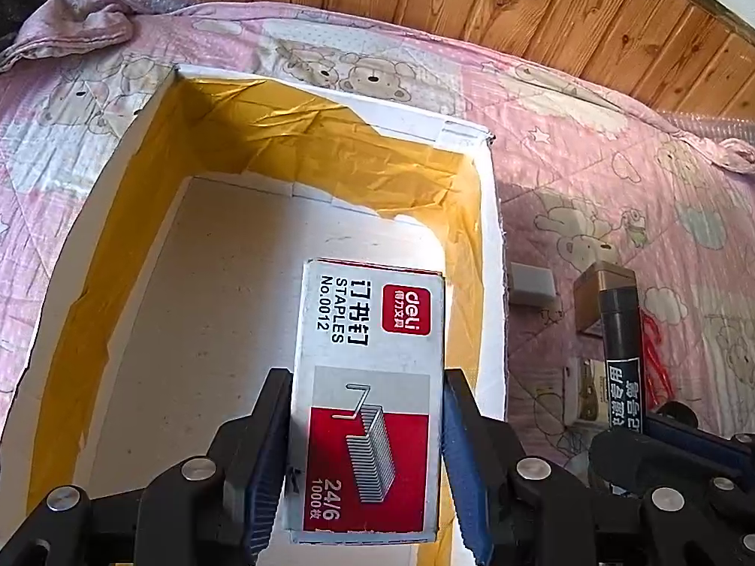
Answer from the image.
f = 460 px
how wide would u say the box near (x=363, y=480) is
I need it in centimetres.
3.6 cm or so.
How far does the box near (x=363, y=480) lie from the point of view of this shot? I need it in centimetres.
Roughly 9.9 cm.
